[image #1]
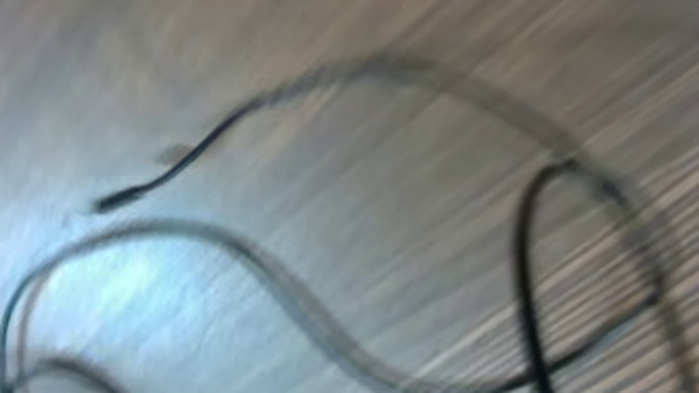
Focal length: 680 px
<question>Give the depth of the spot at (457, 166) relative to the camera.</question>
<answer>approx. 291 millimetres</answer>
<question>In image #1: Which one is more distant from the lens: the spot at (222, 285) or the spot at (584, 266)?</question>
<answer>the spot at (222, 285)</answer>
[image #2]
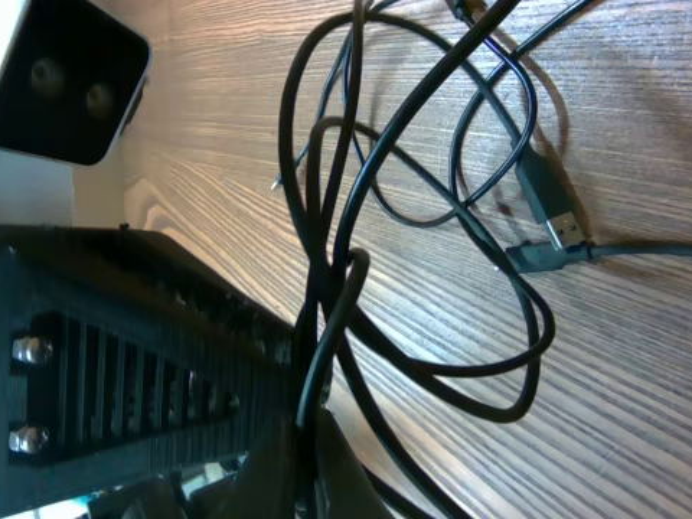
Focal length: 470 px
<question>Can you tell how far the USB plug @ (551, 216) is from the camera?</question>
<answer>approx. 192 millimetres</answer>
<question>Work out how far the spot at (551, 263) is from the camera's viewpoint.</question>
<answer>approx. 201 millimetres</answer>
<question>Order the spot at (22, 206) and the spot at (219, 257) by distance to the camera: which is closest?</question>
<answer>the spot at (22, 206)</answer>
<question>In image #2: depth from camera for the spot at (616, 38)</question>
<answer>approx. 176 millimetres</answer>
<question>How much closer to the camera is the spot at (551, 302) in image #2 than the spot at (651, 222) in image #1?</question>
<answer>69 millimetres</answer>
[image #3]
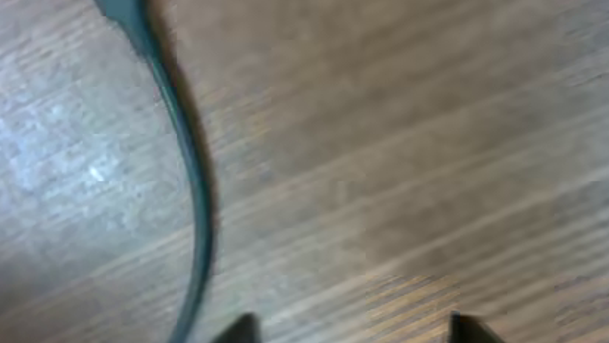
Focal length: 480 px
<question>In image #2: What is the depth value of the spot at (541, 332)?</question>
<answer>approx. 214 millimetres</answer>
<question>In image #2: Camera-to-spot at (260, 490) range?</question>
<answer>approx. 61 millimetres</answer>
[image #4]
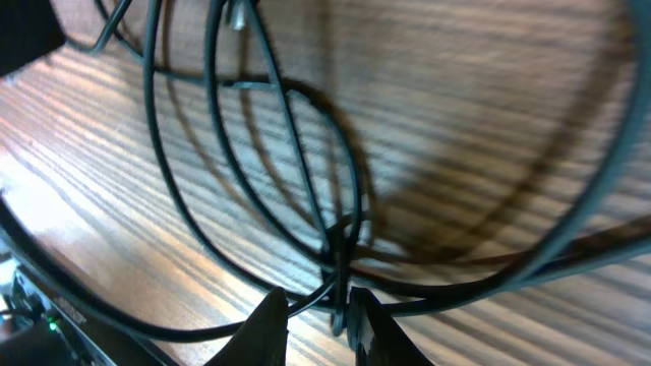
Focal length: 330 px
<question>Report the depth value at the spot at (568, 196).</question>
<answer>approx. 74 millimetres</answer>
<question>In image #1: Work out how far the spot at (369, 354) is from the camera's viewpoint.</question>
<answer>approx. 324 millimetres</answer>
